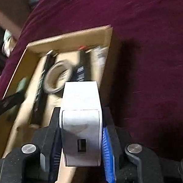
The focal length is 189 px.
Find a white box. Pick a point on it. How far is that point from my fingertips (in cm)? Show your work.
Where the fingertips would meet: at (81, 116), depth ~ 12.9 cm
White box: at (81, 133), depth ~ 10.3 cm
Forward = object depth - fingertip depth = 10.3 - 12.9 = -2.6 cm
Right of the fingertips ~ -0.1 cm
Down from the fingertips ~ 0.3 cm
Straight-line distance = sqrt(forward**2 + right**2 + down**2) = sqrt((-2.6)**2 + (-0.1)**2 + 0.3**2) = 2.6 cm
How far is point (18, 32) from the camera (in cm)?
145.6
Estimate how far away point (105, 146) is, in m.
0.09
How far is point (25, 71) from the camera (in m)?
0.36
